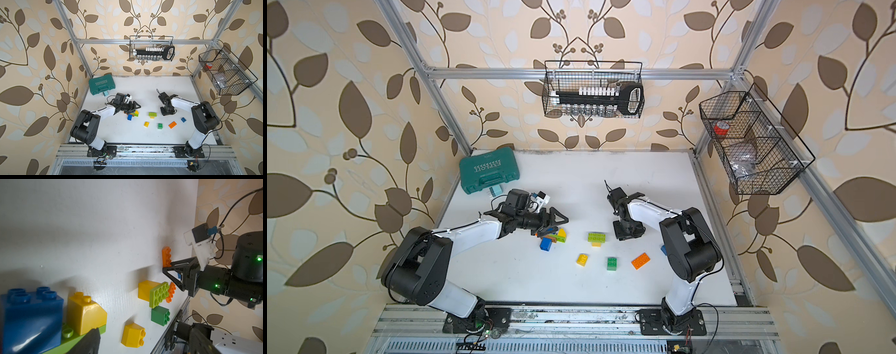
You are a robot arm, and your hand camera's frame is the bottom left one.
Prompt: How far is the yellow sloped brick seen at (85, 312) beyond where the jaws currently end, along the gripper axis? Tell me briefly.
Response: 0.019 m along the approach axis.

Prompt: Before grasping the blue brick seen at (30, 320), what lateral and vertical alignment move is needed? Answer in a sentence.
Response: Slide 0.079 m to the left and 0.025 m up.

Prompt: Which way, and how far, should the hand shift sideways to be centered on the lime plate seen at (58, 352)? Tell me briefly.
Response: 0.073 m to the left, roughly.

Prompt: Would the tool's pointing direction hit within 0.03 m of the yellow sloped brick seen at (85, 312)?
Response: no

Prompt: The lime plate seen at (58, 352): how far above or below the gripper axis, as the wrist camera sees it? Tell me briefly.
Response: Roughly 0.011 m down.

